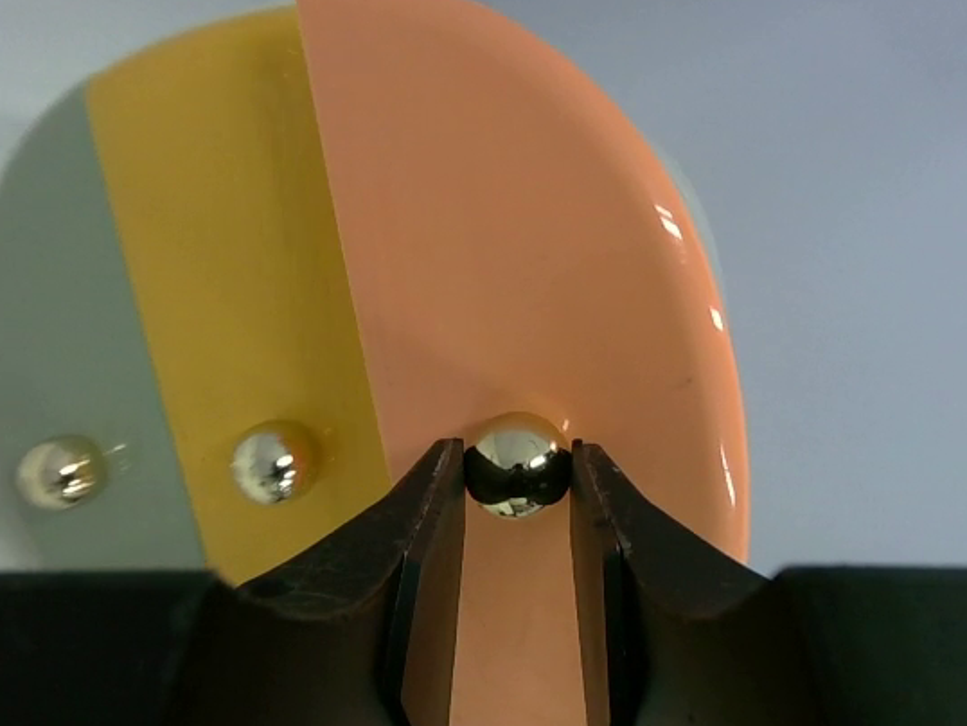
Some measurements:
would 2.8 centimetres of forward travel leave the gripper short of the yellow-orange drawer at pixel (218, 254)
Reply YES or NO. YES
Test item: indicate whether the yellow-orange drawer at pixel (218, 254) is located left or right of the gripper. left
What is the depth gap between the gripper fingertips and the peach-orange drawer at pixel (522, 220), along the approach direction only? Answer in centimetres. Say it as you would aloud. four centimetres
Tell me if the tool tip is pointed at the peach-orange drawer at pixel (522, 220) with no more than 1.3 centimetres of miss. Reply YES or NO. NO
